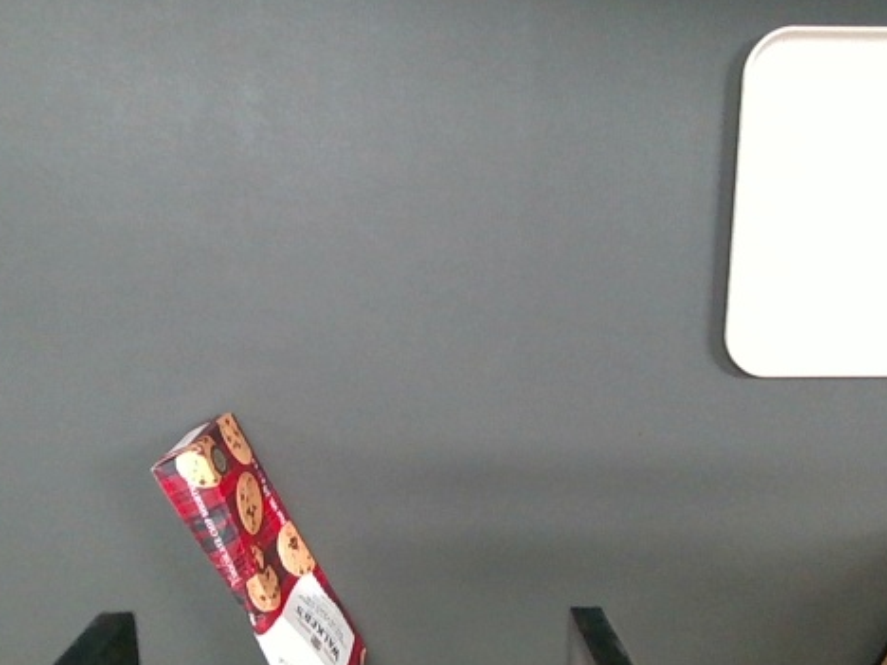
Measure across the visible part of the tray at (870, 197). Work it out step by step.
True size ≈ 26.9 cm
Edges: (862, 27), (862, 377)
Apparent size = 377 - 27 = 350 px
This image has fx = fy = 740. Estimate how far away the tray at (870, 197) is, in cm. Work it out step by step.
Distance from the camera = focal length * true size / apparent size = 740 * 26.9 / 350 = 56.9 cm
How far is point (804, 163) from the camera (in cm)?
56.5
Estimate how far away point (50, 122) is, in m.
0.550
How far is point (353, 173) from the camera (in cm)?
56.2
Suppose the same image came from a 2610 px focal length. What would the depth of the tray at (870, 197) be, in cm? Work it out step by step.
Distance from the camera = focal length * true size / apparent size = 2610 * 26.9 / 350 = 200.6 cm
